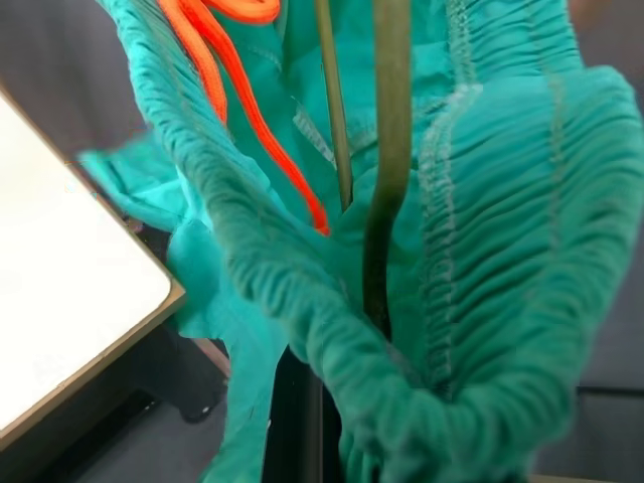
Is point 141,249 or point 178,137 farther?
point 141,249

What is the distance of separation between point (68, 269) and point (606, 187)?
287mm

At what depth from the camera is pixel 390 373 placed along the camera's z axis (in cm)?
6.5

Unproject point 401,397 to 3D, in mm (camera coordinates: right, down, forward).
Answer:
(13, 24, 62)

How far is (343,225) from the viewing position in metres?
0.117

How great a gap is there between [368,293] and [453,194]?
30 mm

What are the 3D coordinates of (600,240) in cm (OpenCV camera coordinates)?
(5.4, 0.0, 7.5)

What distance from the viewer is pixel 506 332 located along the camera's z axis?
75mm

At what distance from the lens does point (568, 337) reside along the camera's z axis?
69 millimetres

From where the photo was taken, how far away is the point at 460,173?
0.091 m

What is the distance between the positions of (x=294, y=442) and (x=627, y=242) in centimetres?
7.1

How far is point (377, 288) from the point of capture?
0.093 meters

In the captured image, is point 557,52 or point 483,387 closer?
point 483,387

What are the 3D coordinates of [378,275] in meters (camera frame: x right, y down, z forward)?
(0.015, 0.008, 0.094)

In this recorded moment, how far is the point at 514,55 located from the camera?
0.117 m

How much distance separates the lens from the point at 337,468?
0.201 ft

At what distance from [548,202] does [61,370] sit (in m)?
0.264

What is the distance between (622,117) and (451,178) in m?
0.037

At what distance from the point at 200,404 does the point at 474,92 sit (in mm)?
803

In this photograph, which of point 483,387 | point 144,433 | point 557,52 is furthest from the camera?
point 144,433

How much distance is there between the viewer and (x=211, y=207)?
0.077 metres

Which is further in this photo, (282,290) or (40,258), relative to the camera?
(40,258)

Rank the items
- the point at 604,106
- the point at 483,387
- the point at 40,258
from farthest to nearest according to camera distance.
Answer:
the point at 40,258
the point at 604,106
the point at 483,387
